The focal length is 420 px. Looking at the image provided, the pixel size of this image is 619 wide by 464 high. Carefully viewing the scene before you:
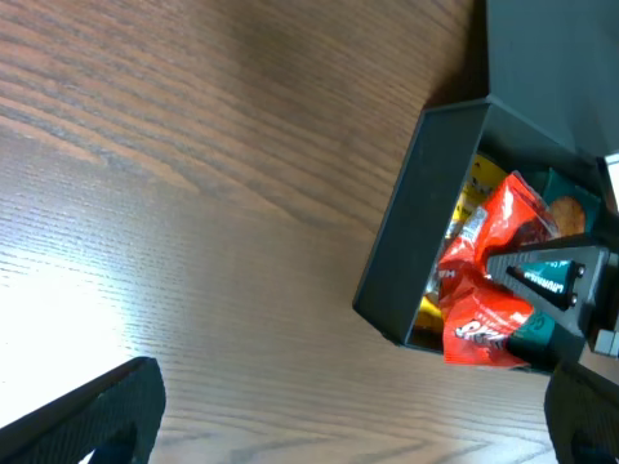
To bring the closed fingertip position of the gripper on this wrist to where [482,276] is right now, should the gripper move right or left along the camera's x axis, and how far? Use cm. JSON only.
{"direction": "right", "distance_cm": 12.3}

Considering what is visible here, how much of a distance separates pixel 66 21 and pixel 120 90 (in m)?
0.047

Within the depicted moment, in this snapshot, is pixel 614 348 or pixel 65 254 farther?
pixel 65 254

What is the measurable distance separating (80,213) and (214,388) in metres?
0.162

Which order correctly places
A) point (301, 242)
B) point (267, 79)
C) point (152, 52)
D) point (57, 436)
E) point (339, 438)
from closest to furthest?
point (57, 436)
point (152, 52)
point (267, 79)
point (301, 242)
point (339, 438)

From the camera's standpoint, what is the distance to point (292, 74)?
31.3cm

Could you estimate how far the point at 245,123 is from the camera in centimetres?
30.9

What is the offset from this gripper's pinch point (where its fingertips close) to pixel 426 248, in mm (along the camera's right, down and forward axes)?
(75, -22, 200)

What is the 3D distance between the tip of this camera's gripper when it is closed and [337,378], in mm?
291

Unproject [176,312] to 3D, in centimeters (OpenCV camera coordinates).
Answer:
(-9.7, 5.9, 31.7)

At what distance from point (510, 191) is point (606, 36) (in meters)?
0.214

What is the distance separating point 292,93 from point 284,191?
0.241ft

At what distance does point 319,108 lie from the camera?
0.324 meters

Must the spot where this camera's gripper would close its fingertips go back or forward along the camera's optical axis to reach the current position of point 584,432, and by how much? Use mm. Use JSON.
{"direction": "back", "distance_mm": 20}

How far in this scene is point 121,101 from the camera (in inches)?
11.18

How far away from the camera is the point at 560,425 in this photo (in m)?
0.084

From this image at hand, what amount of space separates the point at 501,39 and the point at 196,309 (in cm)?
29.6

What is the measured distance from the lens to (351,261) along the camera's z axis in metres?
0.354

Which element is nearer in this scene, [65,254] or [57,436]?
[57,436]

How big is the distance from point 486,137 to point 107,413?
0.333m

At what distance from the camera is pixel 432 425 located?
16.29 inches

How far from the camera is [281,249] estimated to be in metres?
0.334

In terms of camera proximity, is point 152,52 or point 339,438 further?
point 339,438

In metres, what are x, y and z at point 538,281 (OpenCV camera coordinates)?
(0.174, 0.038, 0.301)

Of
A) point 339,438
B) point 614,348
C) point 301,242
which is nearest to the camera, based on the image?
point 614,348

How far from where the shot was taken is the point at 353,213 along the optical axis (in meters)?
0.348

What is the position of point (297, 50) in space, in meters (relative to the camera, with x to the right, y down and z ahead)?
(-0.008, -0.134, 0.312)
